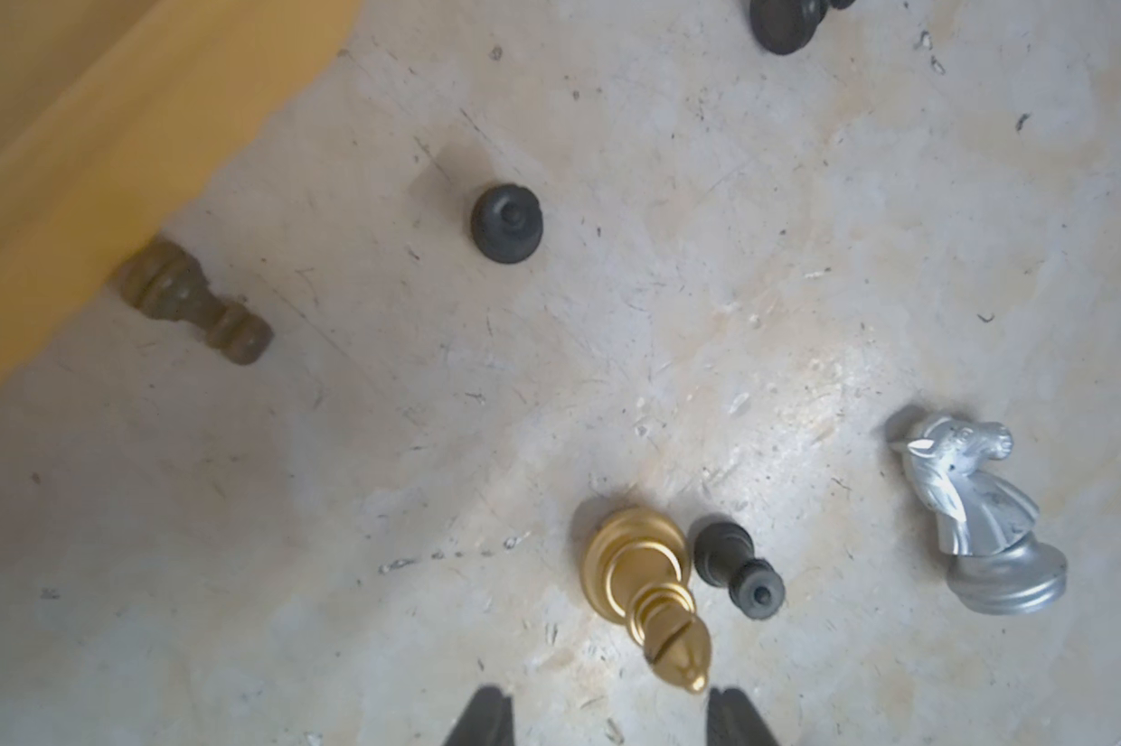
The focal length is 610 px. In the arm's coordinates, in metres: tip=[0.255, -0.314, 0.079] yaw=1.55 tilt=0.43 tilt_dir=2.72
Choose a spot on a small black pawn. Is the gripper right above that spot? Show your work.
Small black pawn: at (503, 215)
Going straight down, the gripper lands at: (545, 544)
Error right in the image ≈ -0.010 m
Error up in the image ≈ 0.077 m
Image right, in the arm's axes = (cos(yaw), sin(yaw)) = (cos(1.55), sin(1.55)) = (0.021, 1.000)
Image up, in the arm's axes = (-sin(yaw), cos(yaw)) = (-1.000, 0.021)
Move = error right × image right + error up × image up = -0.010 × (0.021, 1.000) + 0.077 × (-1.000, 0.021) = (-0.077, -0.008) m
Goal = tip + move = (0.255, -0.314) + (-0.077, -0.008) = (0.178, -0.322) m
Distance to move = √((-0.077)² + (-0.008)²) = 0.077 m
Lined up (within 0.02 m)? 0.077 ≥ 0.02, so no
